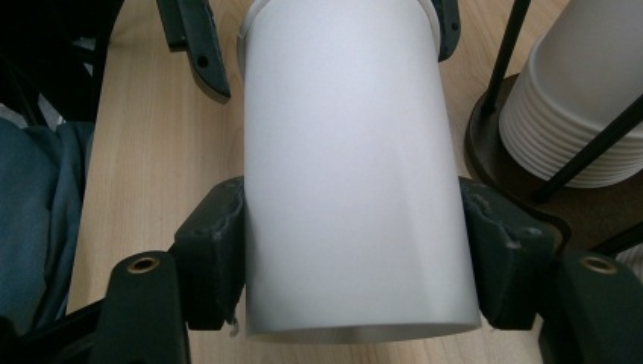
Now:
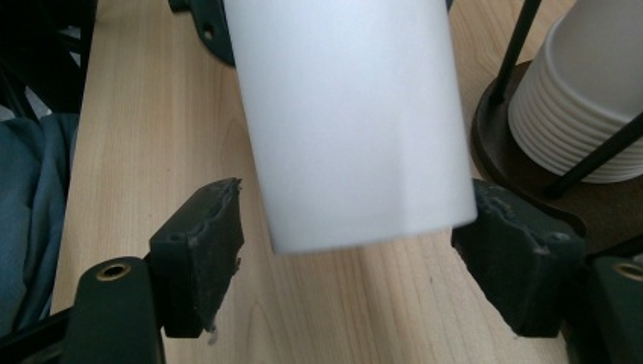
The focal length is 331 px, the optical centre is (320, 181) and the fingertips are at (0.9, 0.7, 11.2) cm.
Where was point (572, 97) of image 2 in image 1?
[553, 109]
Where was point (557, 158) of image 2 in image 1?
[543, 164]
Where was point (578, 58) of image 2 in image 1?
[557, 72]
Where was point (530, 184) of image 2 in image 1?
[518, 189]
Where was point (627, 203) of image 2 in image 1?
[609, 207]
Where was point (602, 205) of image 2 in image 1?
[586, 209]
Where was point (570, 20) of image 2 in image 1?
[554, 34]
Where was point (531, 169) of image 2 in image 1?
[520, 174]
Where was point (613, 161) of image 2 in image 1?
[593, 167]
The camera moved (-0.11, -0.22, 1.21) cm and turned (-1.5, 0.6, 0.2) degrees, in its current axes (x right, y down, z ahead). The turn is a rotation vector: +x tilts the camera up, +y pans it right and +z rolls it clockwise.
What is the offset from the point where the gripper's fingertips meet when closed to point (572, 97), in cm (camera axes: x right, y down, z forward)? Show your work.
In image 1: (553, 109)
Lens distortion: small
With the camera's turn undone = (553, 109) rotated by (1.5, -0.6, -0.2) degrees = (549, 100)
Disparity in x = 549 - 572 = -23 px
Pixels from centre = 549 - 320 = 229 px
Depth = (focal length * move right - pixels from centre * move ahead) / disparity = (331 * (-0.11) - 229 * 1.21) / (-23) = (-36.41 - 277.09) / (-23) = -313.5 / (-23) = 13.6 cm
Right of the camera ≈ 10.5 cm
Down from the camera ≈ -3.5 cm
From the fingertips = (right, down, depth) - fingertips = (10.5, -3.5, 13.6) - (0.9, 0.7, 11.2) = (9.6, -4.2, 2.4) cm
Would the fingertips close on that exact spot? no
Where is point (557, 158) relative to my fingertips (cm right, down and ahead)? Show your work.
In image 1: (543, 164)
Lens distortion: small
With the camera's turn undone = (543, 164) rotated by (1.5, -0.6, -0.2) degrees = (538, 155)
Disparity in x = 538 - 557 = -19 px
Pixels from centre = 538 - 320 = 218 px
Depth = (focal length * move right - pixels from centre * move ahead) / disparity = (331 * (-0.11) - 218 * 1.21) / (-19) = (-36.41 - 263.78) / (-19) = -300.19 / (-19) = 15.8 cm
Right of the camera = (x - centre x) * depth / focal length = (557 - 320) * 15.8 / 331 = 11.3 cm
Down from the camera = (y - centre y) * depth / focal length = (158 - 181) * 15.8 / 331 = -1.1 cm
From the fingertips = (right, down, depth) - fingertips = (11.3, -1.1, 15.8) - (0.9, 0.7, 11.2) = (10.4, -1.8, 4.6) cm
Would the fingertips close on that exact spot? no
